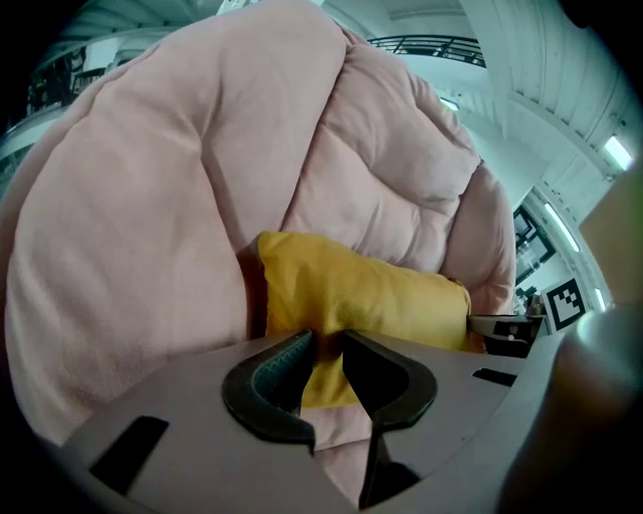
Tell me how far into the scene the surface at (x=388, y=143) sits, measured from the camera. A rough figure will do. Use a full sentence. The camera depth at the surface at (x=388, y=143) is 7 inches.
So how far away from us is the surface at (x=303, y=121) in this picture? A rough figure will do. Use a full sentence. From the viewpoint of this photo, the surface at (x=303, y=121) is 5 inches away.
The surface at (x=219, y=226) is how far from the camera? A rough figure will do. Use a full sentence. Along the camera's viewing axis, the surface at (x=219, y=226) is 4 inches out.
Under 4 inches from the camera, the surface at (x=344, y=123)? no
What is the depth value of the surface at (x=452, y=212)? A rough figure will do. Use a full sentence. The camera depth at the surface at (x=452, y=212) is 10 inches.
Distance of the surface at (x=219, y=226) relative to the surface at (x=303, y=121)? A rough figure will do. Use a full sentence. The distance separating the surface at (x=303, y=121) and the surface at (x=219, y=226) is roughly 5 inches.
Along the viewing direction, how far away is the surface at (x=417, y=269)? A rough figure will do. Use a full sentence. From where the picture was taken, the surface at (x=417, y=269) is about 11 inches away.
